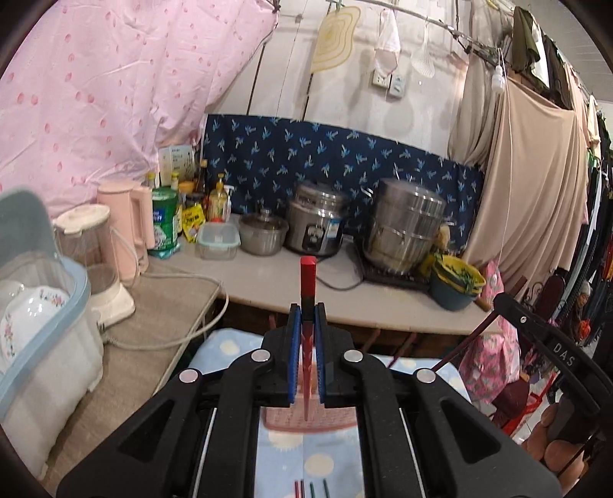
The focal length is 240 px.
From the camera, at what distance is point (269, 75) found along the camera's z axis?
95.7 centimetres

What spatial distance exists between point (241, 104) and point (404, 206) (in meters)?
0.94

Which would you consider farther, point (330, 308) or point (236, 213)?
point (236, 213)

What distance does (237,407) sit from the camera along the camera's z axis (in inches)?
1.98

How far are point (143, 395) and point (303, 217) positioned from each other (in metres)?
0.74

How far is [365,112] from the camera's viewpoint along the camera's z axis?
102.8 centimetres

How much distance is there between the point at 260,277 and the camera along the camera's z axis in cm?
73.0

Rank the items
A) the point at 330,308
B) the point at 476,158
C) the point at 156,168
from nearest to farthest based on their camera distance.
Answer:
1. the point at 330,308
2. the point at 156,168
3. the point at 476,158

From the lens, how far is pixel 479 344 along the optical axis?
2.543 feet

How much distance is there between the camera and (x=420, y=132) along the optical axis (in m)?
1.05

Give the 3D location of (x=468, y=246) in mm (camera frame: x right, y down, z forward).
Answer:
(836, -10, 1016)

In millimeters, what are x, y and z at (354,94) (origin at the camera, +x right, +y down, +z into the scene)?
(240, -778, 990)

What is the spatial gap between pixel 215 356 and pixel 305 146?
91.8 centimetres

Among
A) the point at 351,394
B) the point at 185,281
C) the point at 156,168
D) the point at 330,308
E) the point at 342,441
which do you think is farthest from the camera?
the point at 156,168

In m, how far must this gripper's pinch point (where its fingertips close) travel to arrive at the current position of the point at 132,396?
0.38

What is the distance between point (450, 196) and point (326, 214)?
70.2 centimetres

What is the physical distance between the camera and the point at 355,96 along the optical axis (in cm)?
99.4

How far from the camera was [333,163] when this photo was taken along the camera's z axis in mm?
1035

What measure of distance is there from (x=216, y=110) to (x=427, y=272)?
128.6cm

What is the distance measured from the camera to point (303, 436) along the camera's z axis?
32.8cm

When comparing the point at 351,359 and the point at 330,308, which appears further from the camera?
the point at 330,308

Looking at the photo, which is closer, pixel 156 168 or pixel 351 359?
pixel 351 359

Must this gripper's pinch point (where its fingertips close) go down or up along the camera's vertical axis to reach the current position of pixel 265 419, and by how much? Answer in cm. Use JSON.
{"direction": "down", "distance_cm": 28.0}

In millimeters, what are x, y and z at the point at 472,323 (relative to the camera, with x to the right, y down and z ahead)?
(632, 285, 705)

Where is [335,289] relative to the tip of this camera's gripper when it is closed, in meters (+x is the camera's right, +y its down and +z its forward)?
(0.092, 0.098, 0.630)

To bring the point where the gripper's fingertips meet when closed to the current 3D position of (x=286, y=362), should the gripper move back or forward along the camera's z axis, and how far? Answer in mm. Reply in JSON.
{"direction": "back", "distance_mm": 54}

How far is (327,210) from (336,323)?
404 millimetres
